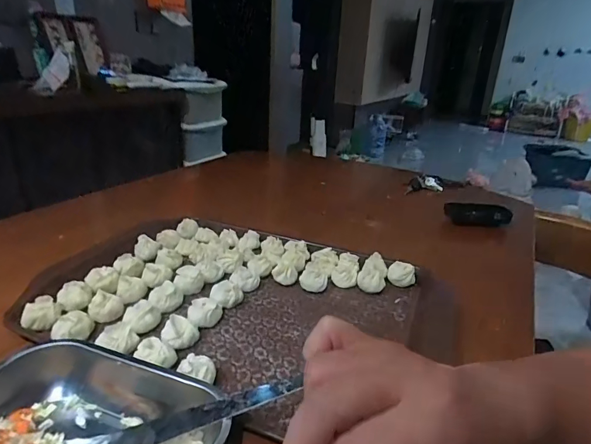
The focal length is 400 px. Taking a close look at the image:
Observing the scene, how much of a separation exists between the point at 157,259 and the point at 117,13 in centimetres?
36.0

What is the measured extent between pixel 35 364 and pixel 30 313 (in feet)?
0.288

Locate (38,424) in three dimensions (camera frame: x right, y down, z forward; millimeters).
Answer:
(-190, 150, 297)

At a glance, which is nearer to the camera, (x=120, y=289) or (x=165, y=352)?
(x=165, y=352)

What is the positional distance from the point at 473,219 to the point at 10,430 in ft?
2.337

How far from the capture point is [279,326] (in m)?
0.408

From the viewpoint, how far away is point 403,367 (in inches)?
7.13

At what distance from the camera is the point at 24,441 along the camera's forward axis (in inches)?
10.77

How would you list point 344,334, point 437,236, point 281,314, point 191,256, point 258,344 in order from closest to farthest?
point 344,334
point 258,344
point 281,314
point 191,256
point 437,236

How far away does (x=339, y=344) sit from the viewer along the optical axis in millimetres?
204

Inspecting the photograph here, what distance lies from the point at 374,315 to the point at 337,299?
45mm

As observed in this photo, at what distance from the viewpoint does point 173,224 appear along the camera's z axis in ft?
1.999

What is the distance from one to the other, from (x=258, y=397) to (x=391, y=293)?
0.853 feet

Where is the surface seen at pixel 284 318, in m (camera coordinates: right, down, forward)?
(-0.012, 0.101, 0.421)

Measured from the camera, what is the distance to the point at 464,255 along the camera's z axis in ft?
2.611

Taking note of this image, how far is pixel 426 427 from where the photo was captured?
161 millimetres

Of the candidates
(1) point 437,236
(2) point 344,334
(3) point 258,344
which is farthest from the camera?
(1) point 437,236

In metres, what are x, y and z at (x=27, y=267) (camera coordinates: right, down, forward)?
(-0.326, 0.055, 0.489)

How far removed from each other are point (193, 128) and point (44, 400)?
1.643 feet

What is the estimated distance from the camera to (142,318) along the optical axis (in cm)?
38.6

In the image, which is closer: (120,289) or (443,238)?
(120,289)

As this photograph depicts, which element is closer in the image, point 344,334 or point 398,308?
point 344,334

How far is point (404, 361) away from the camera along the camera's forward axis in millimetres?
186
